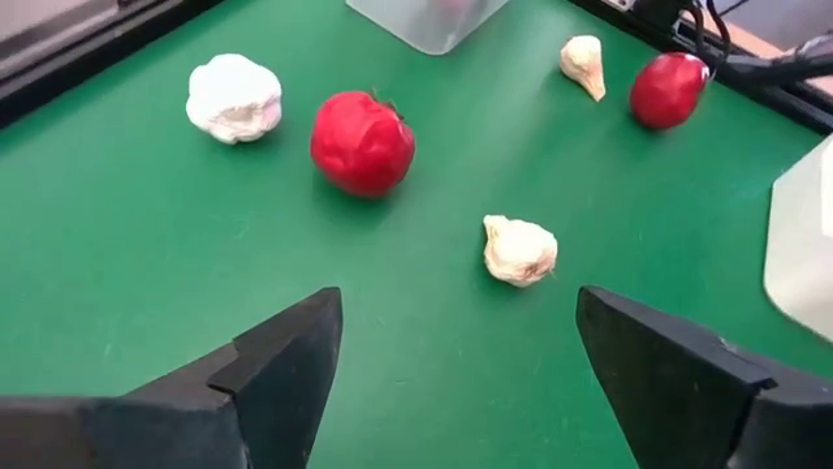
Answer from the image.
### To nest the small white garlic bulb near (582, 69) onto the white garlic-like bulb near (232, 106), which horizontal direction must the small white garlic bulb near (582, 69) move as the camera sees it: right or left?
Left

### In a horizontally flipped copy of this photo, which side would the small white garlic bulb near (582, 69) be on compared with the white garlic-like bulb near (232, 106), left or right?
Left

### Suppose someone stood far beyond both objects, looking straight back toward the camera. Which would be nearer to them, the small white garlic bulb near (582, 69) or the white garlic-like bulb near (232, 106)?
The small white garlic bulb

